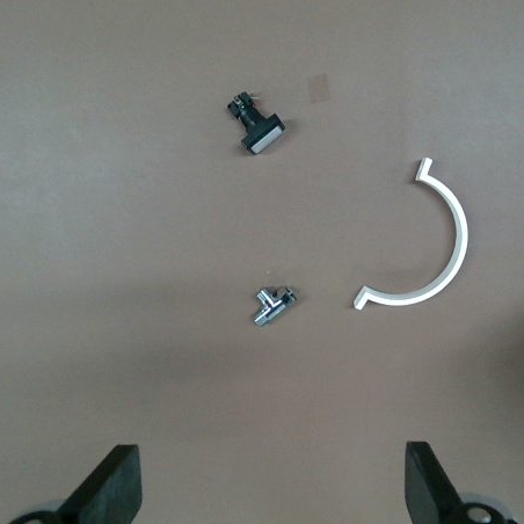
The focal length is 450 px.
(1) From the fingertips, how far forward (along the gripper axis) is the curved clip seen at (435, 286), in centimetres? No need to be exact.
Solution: 38 centimetres
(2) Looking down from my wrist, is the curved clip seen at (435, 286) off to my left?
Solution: nope
